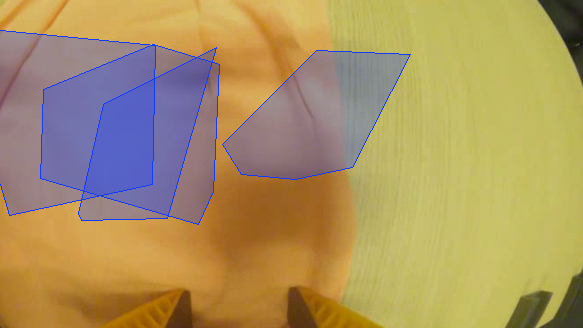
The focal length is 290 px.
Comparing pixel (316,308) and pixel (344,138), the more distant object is pixel (344,138).
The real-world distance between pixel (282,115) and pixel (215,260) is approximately 8.5 cm.
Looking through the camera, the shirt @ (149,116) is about 12.3 cm away.
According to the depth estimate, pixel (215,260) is 12.3 cm from the camera.
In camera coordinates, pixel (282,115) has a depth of 13.3 cm.
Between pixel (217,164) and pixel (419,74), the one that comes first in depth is pixel (217,164).
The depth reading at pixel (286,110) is 13.4 cm.
